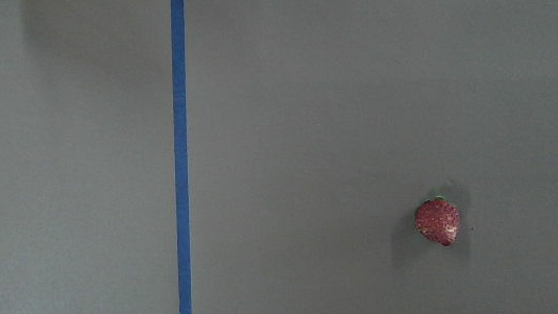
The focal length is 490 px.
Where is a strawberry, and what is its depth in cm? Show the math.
Pixel: (438, 217)
Endpoints: (419, 206), (456, 233)
Apparent size = √((456 − 419)² + (233 − 206)²) = 46 px
Real size ≈ 3.1 cm
Depth = focal length × real size ÷ apparent size = 490 × 3.1 ÷ 46 = 33.0 cm
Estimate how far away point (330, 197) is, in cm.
37.2
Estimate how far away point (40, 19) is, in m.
0.36
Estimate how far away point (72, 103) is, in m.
0.37
